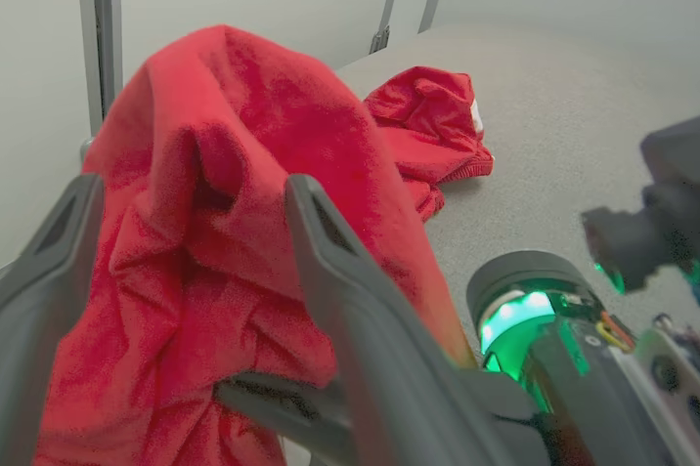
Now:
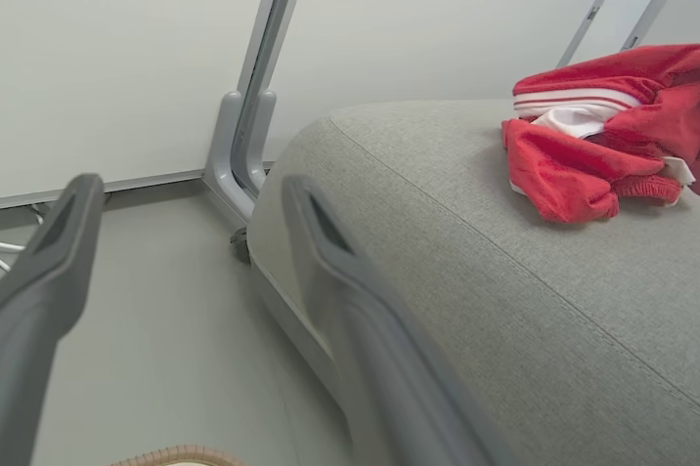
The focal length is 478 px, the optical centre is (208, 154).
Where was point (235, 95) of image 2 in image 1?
[91, 142]
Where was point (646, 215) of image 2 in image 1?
[470, 191]
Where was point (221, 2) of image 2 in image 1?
[40, 64]
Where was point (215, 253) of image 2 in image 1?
hidden
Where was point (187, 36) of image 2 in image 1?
[16, 110]
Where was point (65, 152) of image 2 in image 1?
out of view
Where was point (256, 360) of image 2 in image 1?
hidden
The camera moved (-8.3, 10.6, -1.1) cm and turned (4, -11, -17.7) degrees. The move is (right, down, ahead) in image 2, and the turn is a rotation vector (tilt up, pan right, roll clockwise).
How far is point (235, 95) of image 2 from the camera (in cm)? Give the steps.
Match in image 1: (91, 142)
Lens distortion: small
Corrected for the turn = (91, 142) rotated by (-4, 11, 17.7) degrees = (188, 155)
Disparity in y = 155 - 95 = 60 px
Pixels from centre = 155 - 154 = 1 px
Depth = (focal length * move down - pixels from centre * move ahead) / disparity = (478 * 10.6 - 1 * (-1.1)) / 60 = (5066.8 - (-1.1)) / 60 = 5067.9 / 60 = 84.5 cm
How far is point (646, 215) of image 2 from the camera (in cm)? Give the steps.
Match in image 1: (470, 191)
Lens distortion: too large to triangulate
Depth by eye: about 43.6 cm
